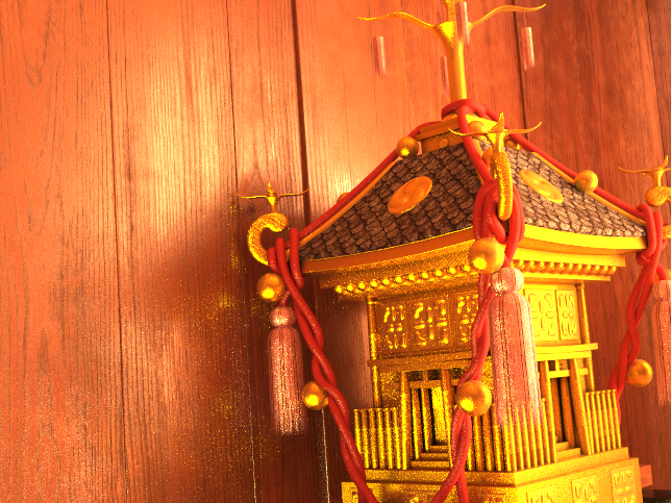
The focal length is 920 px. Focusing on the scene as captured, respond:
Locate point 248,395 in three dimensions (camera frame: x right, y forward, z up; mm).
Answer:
(-157, 1674, -260)

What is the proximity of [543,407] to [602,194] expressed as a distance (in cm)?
45

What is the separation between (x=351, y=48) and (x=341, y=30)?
0.04 metres

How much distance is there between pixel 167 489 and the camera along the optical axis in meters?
1.53

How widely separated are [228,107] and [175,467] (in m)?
0.66

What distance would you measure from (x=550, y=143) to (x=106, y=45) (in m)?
1.35

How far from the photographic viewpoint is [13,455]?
136cm

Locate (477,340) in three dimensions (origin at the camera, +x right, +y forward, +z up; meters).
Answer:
(0.21, 1.37, -0.13)

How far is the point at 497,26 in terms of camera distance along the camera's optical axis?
2.42 meters

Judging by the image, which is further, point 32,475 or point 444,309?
point 444,309

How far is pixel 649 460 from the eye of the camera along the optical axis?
8.71 feet

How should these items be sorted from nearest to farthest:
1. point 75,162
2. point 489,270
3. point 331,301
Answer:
point 489,270
point 75,162
point 331,301

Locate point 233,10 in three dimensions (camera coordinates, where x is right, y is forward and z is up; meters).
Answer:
(-0.19, 1.79, 0.46)

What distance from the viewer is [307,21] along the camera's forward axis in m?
1.91

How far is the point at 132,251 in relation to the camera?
155 cm

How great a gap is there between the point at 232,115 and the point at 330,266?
0.37 meters

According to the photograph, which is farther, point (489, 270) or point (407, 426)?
point (407, 426)

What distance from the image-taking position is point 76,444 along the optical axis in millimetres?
1433

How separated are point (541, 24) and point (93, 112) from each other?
57.8 inches

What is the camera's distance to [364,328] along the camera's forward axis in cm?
191

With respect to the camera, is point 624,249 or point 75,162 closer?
point 75,162

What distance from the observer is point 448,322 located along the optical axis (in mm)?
1547

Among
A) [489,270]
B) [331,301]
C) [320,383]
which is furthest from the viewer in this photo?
[331,301]
